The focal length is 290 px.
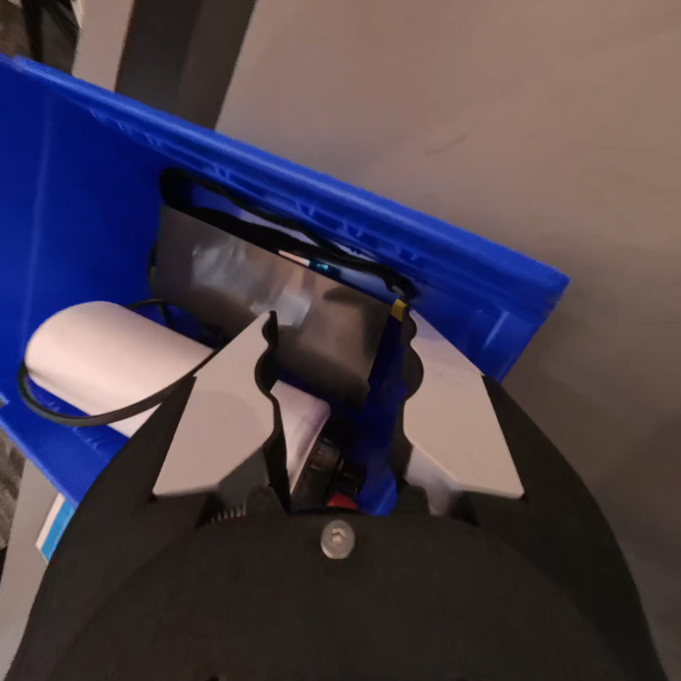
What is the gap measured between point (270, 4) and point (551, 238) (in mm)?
233

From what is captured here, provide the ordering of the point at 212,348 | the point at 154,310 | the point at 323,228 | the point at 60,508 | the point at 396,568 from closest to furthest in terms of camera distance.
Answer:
the point at 396,568 → the point at 323,228 → the point at 212,348 → the point at 154,310 → the point at 60,508

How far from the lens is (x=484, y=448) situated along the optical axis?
2.70 inches

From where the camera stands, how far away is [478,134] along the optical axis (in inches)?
6.13

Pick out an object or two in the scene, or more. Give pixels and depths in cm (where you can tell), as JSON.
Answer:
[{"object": "white roll", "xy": [103, 350], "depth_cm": 17.2}, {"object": "black band", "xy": [73, 418]}, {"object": "dark flat packet", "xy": [228, 265], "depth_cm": 18.4}, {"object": "blue bin", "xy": [331, 206]}]

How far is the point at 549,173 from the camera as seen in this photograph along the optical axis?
14.6 cm

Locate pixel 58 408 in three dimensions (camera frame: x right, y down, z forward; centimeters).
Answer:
(-20.6, 5.0, 20.9)

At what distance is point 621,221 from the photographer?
0.139m

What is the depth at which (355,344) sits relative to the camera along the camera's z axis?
16.6 cm

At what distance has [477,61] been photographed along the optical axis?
0.152 meters

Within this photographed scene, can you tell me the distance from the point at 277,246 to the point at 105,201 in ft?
0.446

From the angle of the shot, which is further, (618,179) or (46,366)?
(46,366)

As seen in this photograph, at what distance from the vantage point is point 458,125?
15.9cm

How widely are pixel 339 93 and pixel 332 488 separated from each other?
0.238 metres

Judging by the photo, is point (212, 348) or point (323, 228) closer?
point (323, 228)

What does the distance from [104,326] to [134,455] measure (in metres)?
0.158

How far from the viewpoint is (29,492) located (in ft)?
1.488

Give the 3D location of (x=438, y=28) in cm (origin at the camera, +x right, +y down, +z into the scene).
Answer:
(5.3, -17.0, 15.6)
